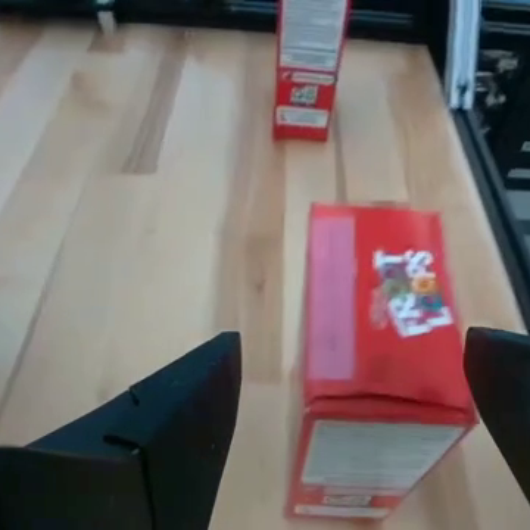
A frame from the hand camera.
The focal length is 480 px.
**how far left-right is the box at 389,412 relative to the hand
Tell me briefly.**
Around 0.9 cm to the right.

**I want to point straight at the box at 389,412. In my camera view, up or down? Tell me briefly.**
Shift down.

